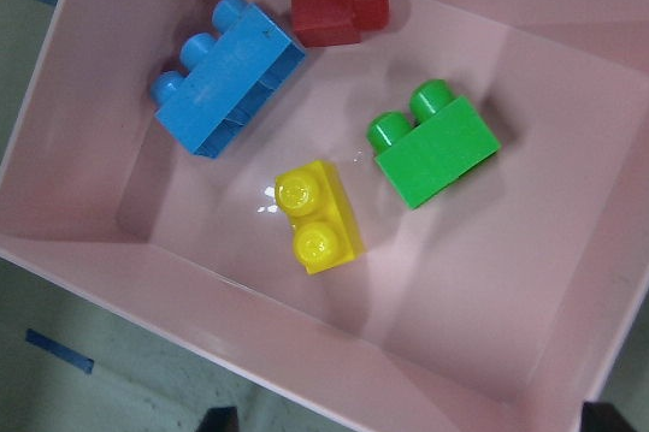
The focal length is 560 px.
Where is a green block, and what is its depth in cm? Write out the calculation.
Location: (423, 157)
Edges: (384, 172), (472, 108)
Size in the image = √((472 - 384)² + (172 - 108)²) = 109 px
Actual size ≈ 6.2 cm
Distance from the camera = focal length · actual size / size in the image = 560 · 6.2 / 109 = 31.9 cm
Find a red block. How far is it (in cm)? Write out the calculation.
Location: (334, 10)
Edges: (291, 15), (388, 5)
Size in the image = √((388 - 291)² + (15 - 5)²) = 98 px
Actual size ≈ 5.9 cm
Distance from the camera = focal length · actual size / size in the image = 560 · 5.9 / 98 = 33.7 cm
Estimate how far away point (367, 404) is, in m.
0.287
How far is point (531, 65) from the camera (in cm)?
34.3
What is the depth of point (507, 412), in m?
0.341
